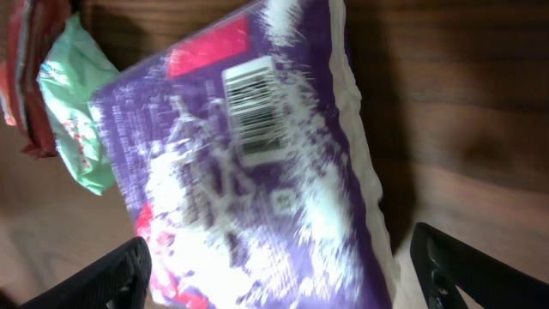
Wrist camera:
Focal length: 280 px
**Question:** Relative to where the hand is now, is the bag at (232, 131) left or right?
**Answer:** left

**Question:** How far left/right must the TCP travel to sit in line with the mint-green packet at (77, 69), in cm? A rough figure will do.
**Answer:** left 12

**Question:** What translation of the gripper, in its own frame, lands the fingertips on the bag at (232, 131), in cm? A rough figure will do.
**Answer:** left 1 / up 4 / forward 2

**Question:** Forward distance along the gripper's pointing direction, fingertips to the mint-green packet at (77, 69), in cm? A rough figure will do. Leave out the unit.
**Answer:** 10

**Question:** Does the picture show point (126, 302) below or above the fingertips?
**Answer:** below

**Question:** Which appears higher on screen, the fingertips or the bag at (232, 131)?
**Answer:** the bag at (232, 131)

